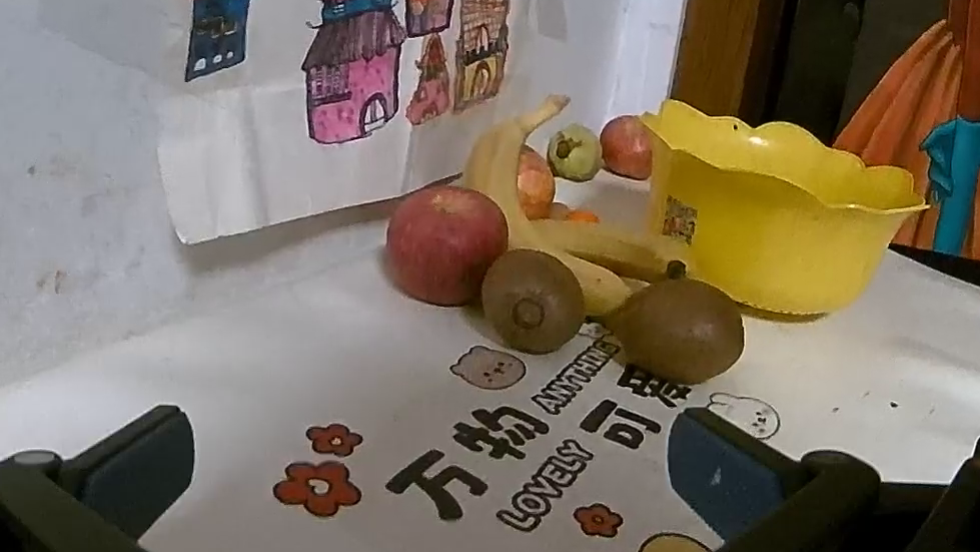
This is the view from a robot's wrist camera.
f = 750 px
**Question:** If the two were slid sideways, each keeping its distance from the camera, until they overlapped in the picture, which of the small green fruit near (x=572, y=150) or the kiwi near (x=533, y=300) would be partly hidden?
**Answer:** the small green fruit

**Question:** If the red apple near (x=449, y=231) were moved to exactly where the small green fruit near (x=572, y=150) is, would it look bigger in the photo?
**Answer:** no

